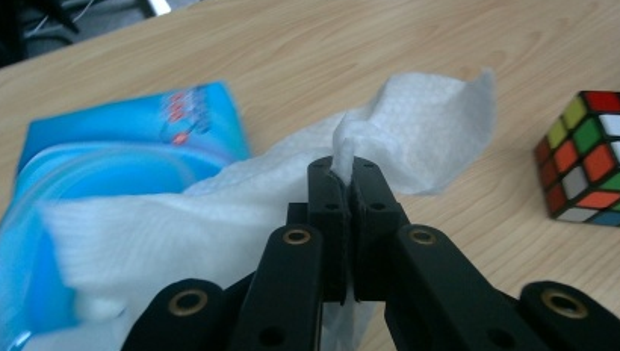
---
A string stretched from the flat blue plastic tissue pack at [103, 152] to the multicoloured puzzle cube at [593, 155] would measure two hundred fifty millimetres.
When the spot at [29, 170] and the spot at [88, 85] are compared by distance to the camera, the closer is the spot at [29, 170].
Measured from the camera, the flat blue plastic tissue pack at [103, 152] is one hundred fifty-nine millimetres away.
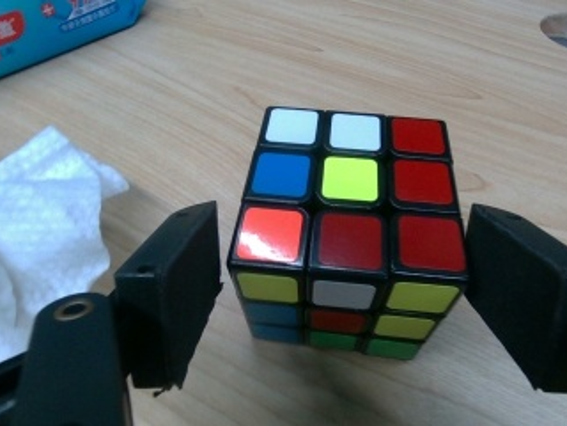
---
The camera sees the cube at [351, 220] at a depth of eighty-five millimetres.
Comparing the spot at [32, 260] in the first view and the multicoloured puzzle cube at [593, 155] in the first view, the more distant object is the multicoloured puzzle cube at [593, 155] in the first view.
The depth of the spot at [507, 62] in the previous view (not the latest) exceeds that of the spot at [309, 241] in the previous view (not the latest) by two hundred eleven millimetres.
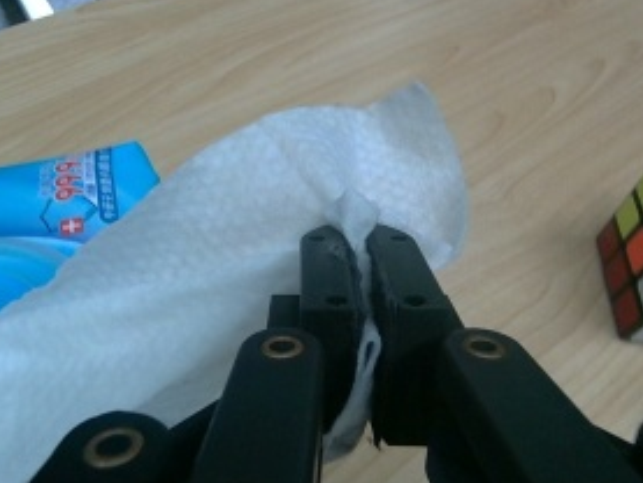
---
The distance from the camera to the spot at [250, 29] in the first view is three hundred twenty-nine millimetres.
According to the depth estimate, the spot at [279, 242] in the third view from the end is seventy millimetres from the camera.
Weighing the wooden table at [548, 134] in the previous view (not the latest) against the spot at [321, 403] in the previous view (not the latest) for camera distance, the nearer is the spot at [321, 403] in the previous view (not the latest).
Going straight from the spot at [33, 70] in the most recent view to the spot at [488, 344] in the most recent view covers three hundred thirty-seven millimetres.
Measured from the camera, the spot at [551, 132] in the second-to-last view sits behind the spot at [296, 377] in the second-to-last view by sixty-four millimetres.
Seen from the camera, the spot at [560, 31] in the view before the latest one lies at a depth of two hundred fifty-six millimetres.
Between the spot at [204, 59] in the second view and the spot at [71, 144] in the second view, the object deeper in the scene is the spot at [204, 59] in the second view.
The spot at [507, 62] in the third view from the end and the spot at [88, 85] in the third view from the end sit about three hundred seventy-three millimetres from each other.
